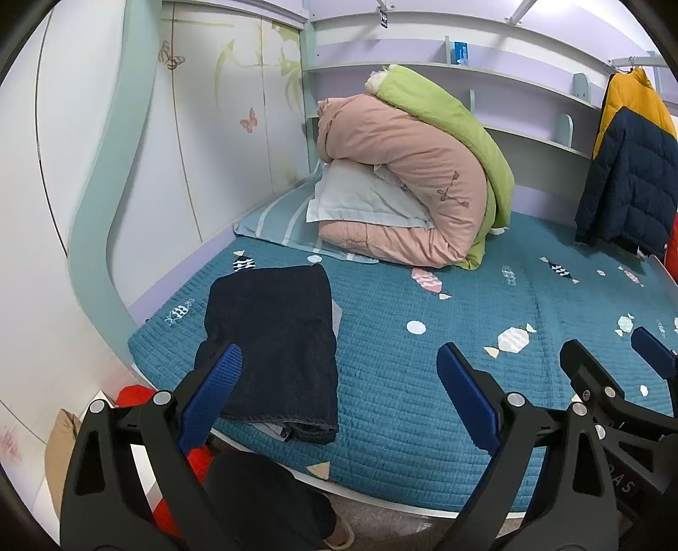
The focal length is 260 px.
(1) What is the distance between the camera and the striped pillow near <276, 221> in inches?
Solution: The camera is 32.1 inches from the striped pillow near <276, 221>.
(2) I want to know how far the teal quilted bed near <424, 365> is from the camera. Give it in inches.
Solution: That's 17.6 inches.
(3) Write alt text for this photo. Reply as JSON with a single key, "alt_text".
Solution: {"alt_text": "A wide-angle view of a bed with a teal quilted cover, folded dark clothing, a bundled pink and green quilt, and a yellow and navy jacket hanging on the right, with black gripper fingers in the foreground."}
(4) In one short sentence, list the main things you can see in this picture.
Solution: I can see a bed, folded dark clothing, rolled-up bedding, pillows, shelves, a hanging jacket and black gripper fingers with blue pads.
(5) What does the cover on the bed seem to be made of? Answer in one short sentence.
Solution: It seems to be made of quilted fabric.
